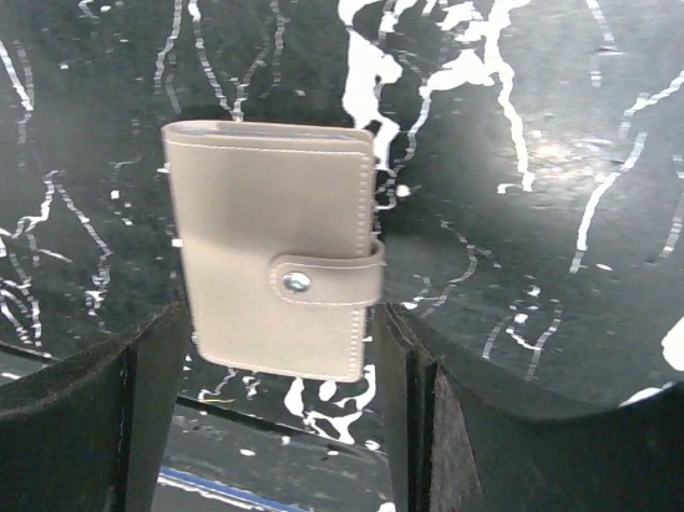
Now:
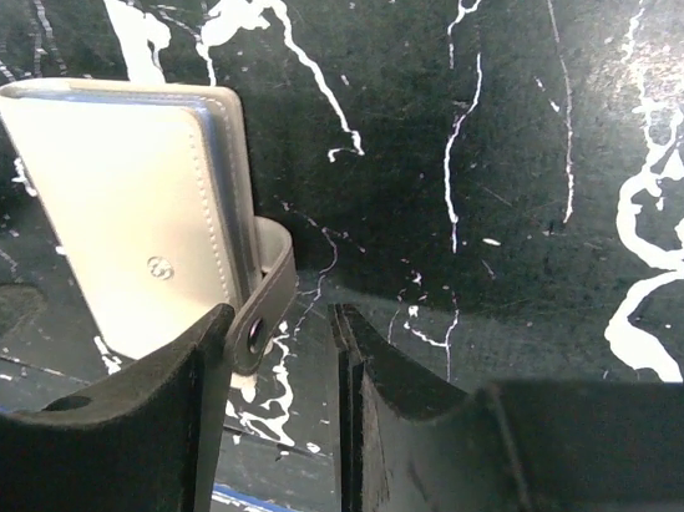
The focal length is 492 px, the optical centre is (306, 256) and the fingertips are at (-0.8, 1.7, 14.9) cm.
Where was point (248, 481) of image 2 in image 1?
[278, 484]
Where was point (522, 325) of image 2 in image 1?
[604, 333]
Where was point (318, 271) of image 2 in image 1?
[448, 280]
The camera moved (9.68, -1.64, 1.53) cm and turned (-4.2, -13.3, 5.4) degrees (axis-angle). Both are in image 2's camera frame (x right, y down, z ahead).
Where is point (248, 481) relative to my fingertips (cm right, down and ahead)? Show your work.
Match in image 1: (278, 484)
Lens distortion: small
Without the rotation = (278, 484) rotated by (4.2, 13.3, -5.4) degrees = (412, 441)
Shift in x = 412 - 248 = 164 px
Pixels from centre = 412 - 306 = 106 px
Depth = (focal length * move right - pixels from centre * move ahead) / shift = (492 * 9.68 - 106 * 1.53) / 164 = (4762.56 - 162.18) / 164 = 4600.38 / 164 = 28.1 cm
Right of the camera = (x - centre x) * depth / focal length = (248 - 306) * 28.1 / 492 = -3.3 cm
Down from the camera = (y - centre y) * depth / focal length = (481 - 256) * 28.1 / 492 = 12.9 cm
From the fingertips = (right, down, depth) - fingertips = (-3.3, 12.9, 28.1) - (-0.8, 1.7, 14.9) = (-2.5, 11.2, 13.2) cm
Between the fingers? no
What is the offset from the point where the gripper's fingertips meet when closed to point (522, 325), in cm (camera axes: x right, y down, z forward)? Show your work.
Match in image 1: (604, 333)
Lens distortion: small
Without the rotation = (604, 333) rotated by (4.2, 13.3, -5.4) degrees = (792, 268)
Shift in x = 792 - 522 = 270 px
Pixels from centre = 792 - 306 = 486 px
Depth = (focal length * move right - pixels from centre * move ahead) / shift = (492 * 9.68 - 486 * 1.53) / 270 = (4762.56 - 743.58) / 270 = 4018.98 / 270 = 14.9 cm
Right of the camera = (x - centre x) * depth / focal length = (522 - 306) * 14.9 / 492 = 6.5 cm
Down from the camera = (y - centre y) * depth / focal length = (325 - 256) * 14.9 / 492 = 2.1 cm
From the fingertips = (right, down, depth) - fingertips = (6.5, 2.1, 14.9) - (-0.8, 1.7, 14.9) = (7.3, 0.4, 0.0) cm
Between the fingers? no
